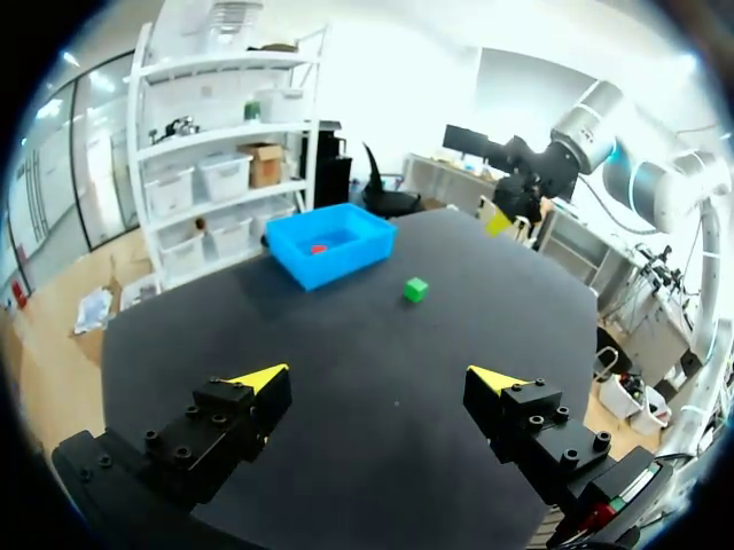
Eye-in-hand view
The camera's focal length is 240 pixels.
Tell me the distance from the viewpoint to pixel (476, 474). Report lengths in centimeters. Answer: Roughly 19.9 cm
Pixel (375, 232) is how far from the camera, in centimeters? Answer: Roughly 54.5 cm
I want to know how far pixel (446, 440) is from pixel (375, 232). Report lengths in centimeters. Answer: Roughly 44.2 cm
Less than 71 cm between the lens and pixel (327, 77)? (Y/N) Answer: N
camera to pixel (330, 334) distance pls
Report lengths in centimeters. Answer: Roughly 35.1 cm
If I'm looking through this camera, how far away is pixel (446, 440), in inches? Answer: Roughly 9.4 in
